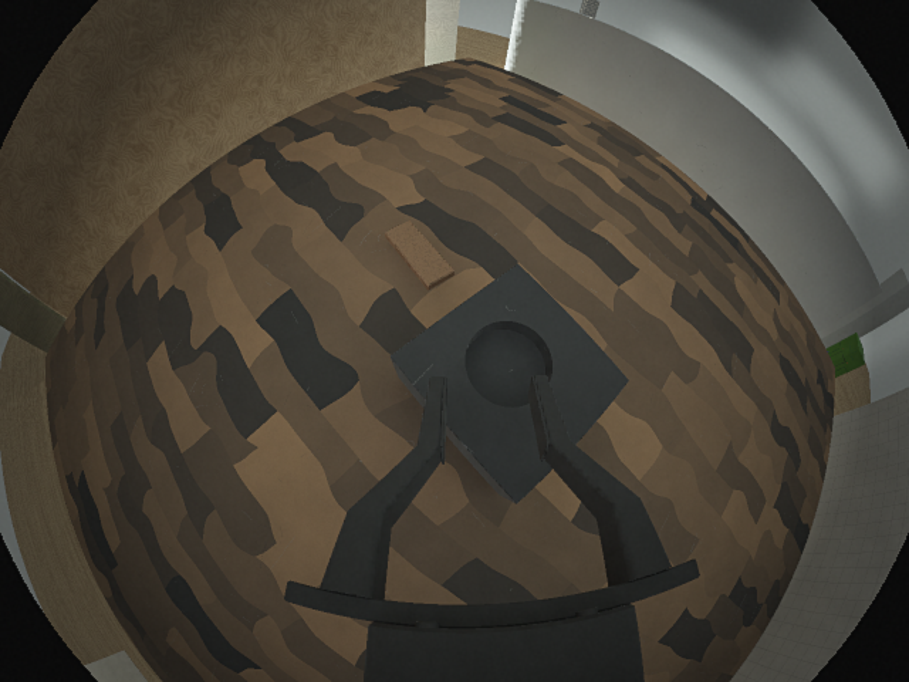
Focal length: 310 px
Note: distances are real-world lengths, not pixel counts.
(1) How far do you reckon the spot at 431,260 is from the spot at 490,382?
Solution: approx. 0.087 meters
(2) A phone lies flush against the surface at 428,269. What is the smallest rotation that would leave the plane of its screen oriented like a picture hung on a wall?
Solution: approx. 89 deg
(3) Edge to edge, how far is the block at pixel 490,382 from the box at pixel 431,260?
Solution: approx. 0.030 meters
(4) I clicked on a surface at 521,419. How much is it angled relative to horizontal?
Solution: approx. 0 deg
